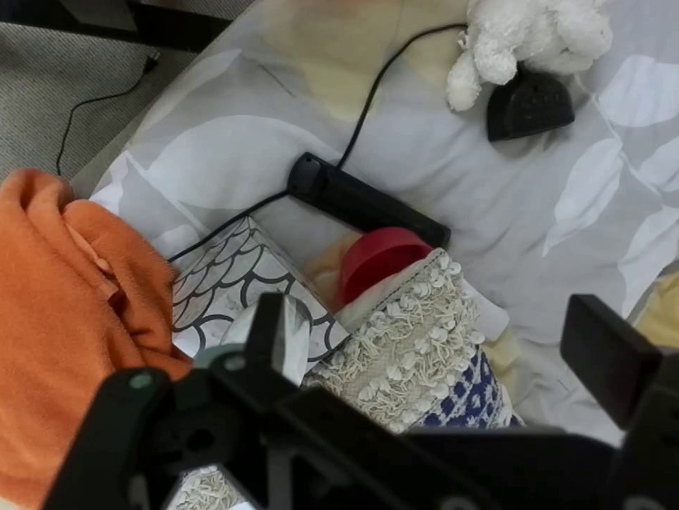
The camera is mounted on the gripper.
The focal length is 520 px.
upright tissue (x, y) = (298,340)
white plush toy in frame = YES
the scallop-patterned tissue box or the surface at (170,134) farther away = surface at (170,134)
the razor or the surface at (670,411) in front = razor not found
